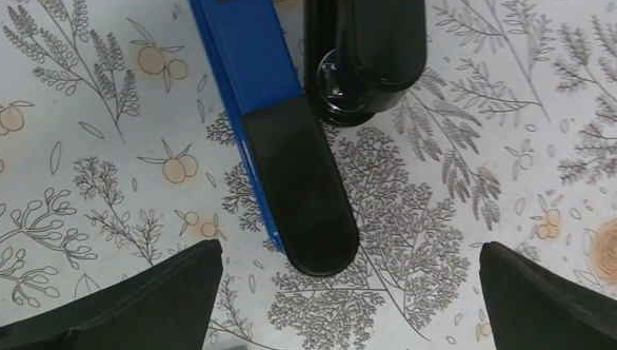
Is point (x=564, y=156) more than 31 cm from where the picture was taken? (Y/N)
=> N.
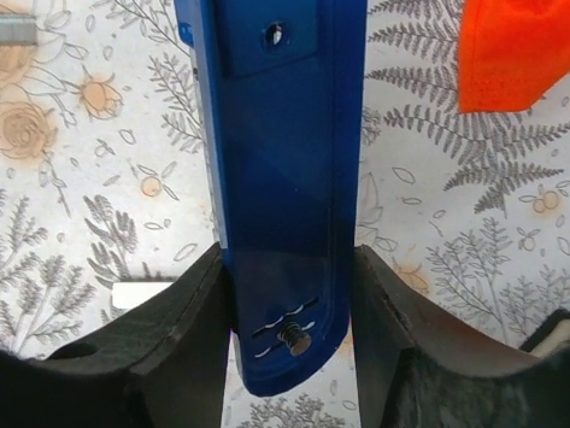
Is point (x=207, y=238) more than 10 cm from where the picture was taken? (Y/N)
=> Y.
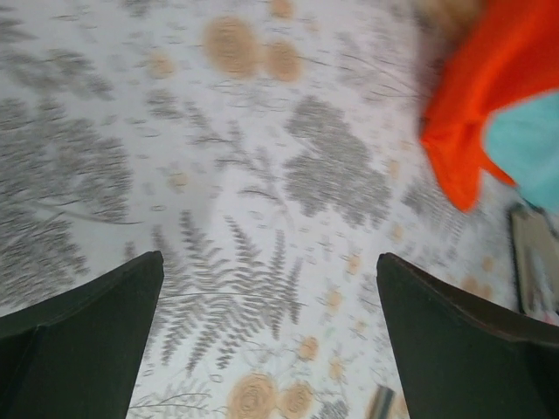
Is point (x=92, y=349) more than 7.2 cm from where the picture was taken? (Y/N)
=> Y.
